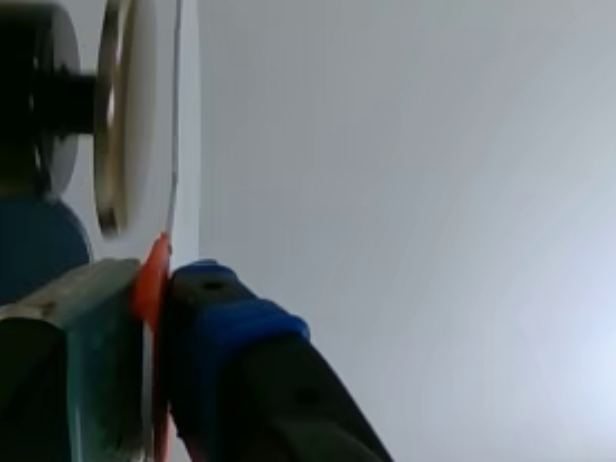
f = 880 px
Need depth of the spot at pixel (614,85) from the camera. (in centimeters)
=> 131.2cm.
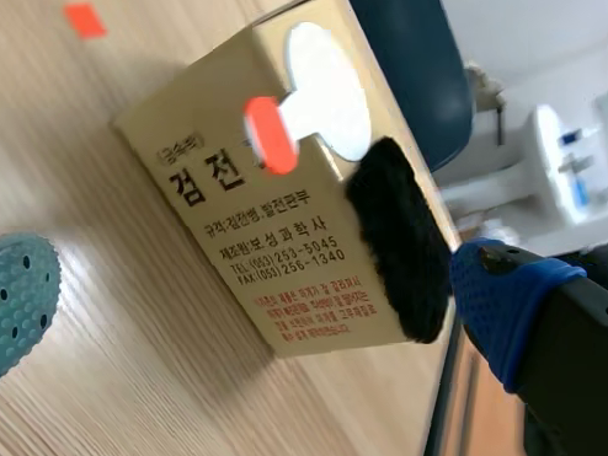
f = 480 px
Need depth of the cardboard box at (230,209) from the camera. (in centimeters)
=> 25.5cm.
